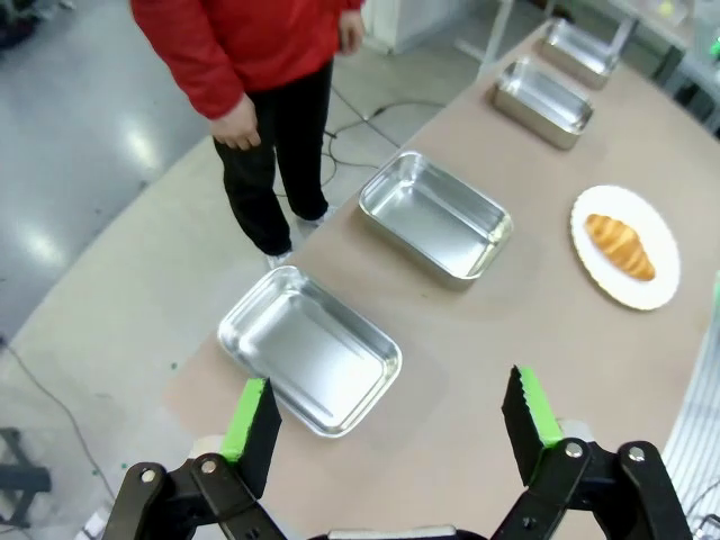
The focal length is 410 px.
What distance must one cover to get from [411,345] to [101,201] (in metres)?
1.743

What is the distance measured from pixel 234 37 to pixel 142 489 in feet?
2.261

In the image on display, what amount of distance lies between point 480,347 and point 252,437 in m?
0.428

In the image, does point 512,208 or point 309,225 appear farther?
point 309,225

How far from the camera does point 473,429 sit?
1.483ft

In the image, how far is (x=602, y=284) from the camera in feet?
1.715

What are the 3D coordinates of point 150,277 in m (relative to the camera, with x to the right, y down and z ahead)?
(-0.834, 0.004, 1.477)

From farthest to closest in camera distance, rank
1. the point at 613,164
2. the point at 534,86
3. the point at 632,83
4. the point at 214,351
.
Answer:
the point at 632,83, the point at 534,86, the point at 613,164, the point at 214,351

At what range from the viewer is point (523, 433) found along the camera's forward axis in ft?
0.369

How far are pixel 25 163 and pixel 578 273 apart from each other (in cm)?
259.7

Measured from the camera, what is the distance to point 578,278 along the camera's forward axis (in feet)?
1.773

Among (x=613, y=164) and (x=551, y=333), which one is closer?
(x=551, y=333)

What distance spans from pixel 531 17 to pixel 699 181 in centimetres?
246.4

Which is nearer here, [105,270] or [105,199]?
[105,270]

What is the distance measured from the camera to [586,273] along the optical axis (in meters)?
0.544

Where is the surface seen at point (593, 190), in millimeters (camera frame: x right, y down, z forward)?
(386, -141, 590)

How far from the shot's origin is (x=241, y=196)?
1111 mm

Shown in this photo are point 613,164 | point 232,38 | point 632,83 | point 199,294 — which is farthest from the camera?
point 199,294

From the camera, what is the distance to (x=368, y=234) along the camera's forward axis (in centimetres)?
55.2

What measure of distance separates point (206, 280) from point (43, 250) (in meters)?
0.910

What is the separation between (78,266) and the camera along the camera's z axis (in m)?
1.484

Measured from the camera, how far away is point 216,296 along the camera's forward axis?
4.773 feet

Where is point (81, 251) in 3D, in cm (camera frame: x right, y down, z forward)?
(-123.1, -11.0, 151.2)
